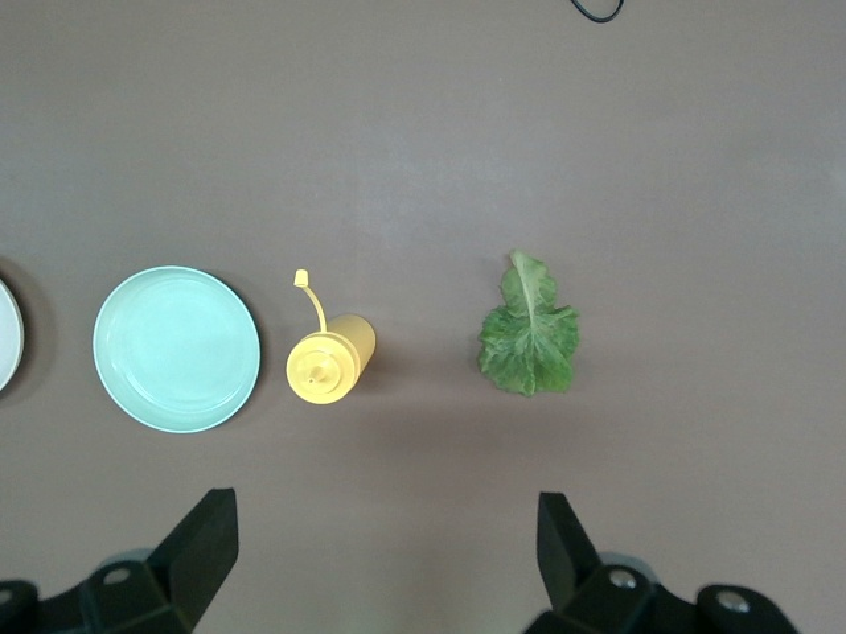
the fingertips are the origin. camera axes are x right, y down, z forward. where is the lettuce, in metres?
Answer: 0.131, -0.039, 0.427
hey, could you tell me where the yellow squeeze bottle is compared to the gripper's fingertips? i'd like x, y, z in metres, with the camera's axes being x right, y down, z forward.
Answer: -0.074, -0.023, 0.274
